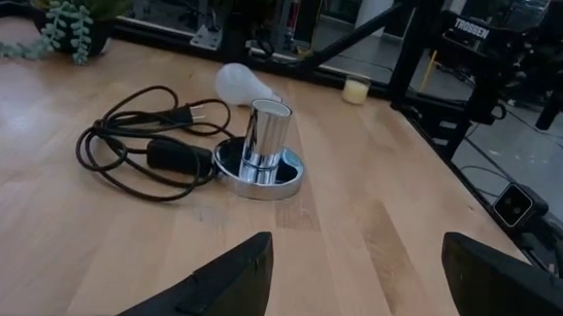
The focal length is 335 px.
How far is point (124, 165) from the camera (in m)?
0.30
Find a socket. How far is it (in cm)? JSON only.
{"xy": [264, 154], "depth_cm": 32.2}
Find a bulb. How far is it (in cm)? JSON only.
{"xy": [236, 83], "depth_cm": 46.1}
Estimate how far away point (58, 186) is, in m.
0.25
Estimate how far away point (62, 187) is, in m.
0.25
